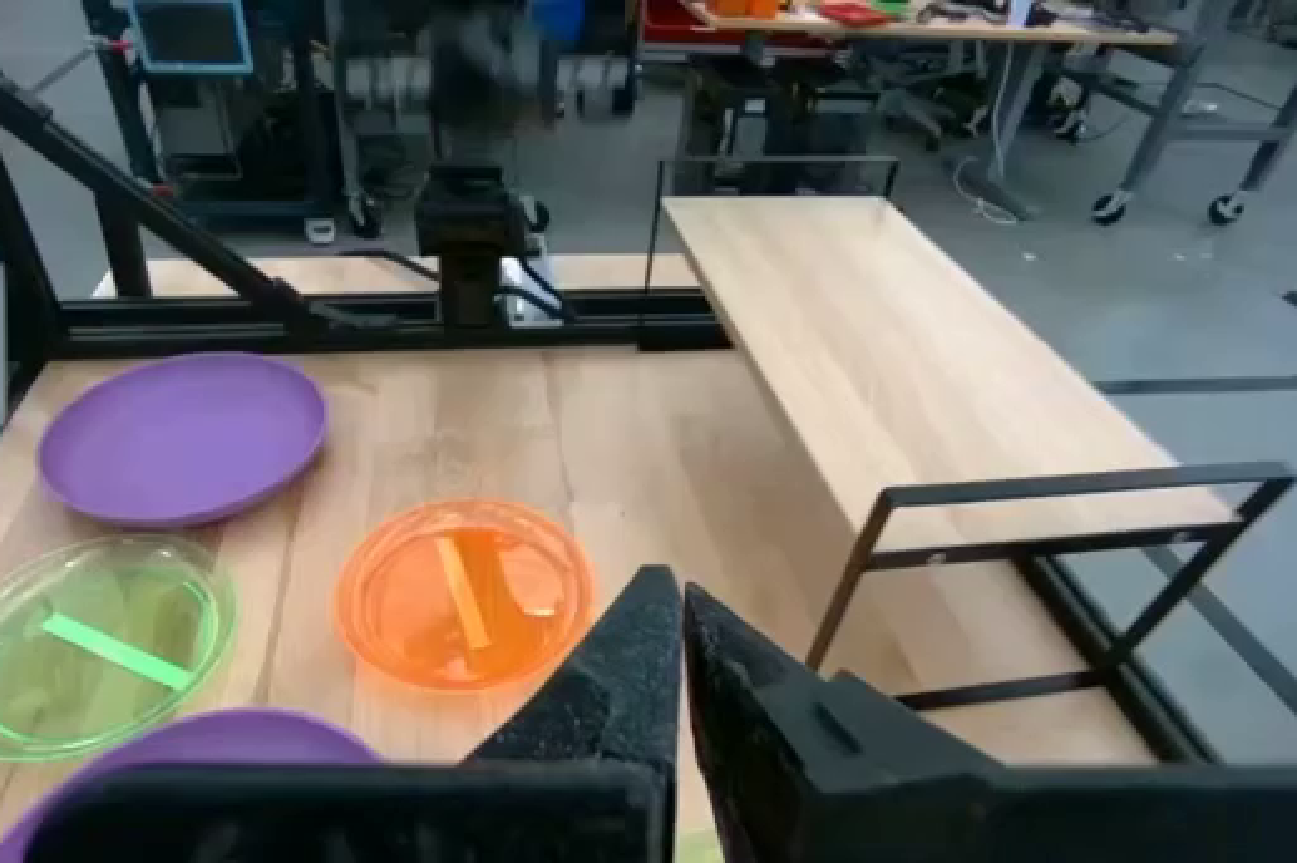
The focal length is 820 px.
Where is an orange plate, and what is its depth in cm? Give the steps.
Location: (465, 593)
Edges: (337, 594), (590, 594)
Size in pixels = 590 - 337 = 253 px
Real size ≈ 15.4 cm
Depth = focal length · real size / size in pixels = 820 · 15.4 / 253 = 49.9 cm
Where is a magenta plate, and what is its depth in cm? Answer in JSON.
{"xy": [191, 435], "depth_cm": 59.8}
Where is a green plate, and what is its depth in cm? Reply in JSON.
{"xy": [91, 640], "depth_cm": 45.7}
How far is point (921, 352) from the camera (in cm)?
47.5
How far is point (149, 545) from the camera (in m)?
0.512
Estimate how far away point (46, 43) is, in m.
3.649
